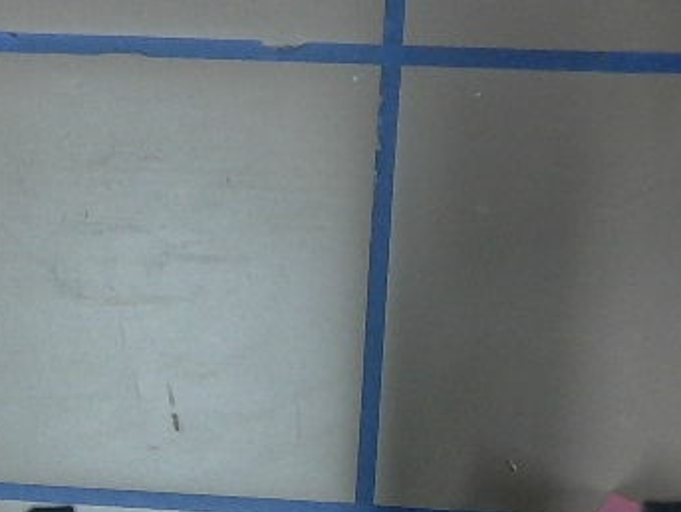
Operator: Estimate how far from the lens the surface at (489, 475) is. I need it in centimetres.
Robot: 48.3 cm
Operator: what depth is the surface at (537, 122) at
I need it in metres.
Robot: 0.461 m
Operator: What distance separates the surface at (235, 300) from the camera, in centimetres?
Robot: 47.4 cm
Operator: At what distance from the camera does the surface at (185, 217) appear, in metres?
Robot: 0.469 m
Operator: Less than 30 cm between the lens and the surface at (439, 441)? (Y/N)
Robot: N
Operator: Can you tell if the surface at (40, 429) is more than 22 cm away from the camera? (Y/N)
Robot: Y
